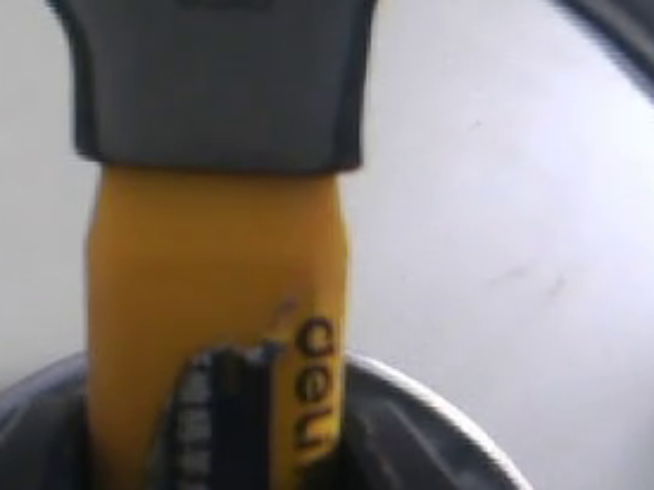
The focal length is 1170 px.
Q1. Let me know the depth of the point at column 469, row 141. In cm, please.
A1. 33.5 centimeters from the camera.

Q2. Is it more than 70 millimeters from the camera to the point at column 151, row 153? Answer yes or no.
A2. Yes

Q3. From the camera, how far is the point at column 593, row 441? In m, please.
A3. About 0.332 meters from the camera.

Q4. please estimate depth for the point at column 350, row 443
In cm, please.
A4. It's 10.6 centimeters away.

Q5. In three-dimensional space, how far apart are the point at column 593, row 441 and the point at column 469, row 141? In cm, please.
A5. Looks like 8.8 centimeters.

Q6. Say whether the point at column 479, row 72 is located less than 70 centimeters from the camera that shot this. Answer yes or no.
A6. Yes

